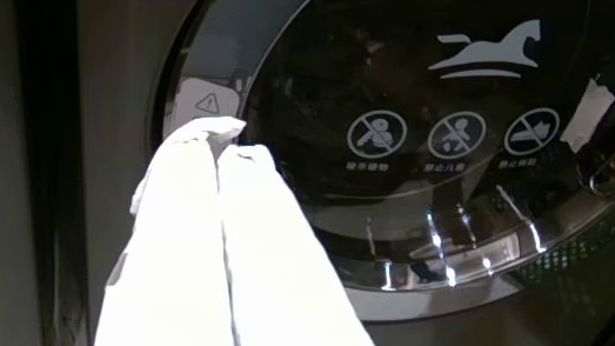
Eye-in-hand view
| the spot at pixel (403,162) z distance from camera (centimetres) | 78.4 |
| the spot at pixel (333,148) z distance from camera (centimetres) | 75.2 |
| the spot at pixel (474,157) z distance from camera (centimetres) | 80.0 |
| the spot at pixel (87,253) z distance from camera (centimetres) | 82.3 |
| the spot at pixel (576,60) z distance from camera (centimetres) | 74.9 |
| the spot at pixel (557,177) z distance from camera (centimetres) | 85.4 |
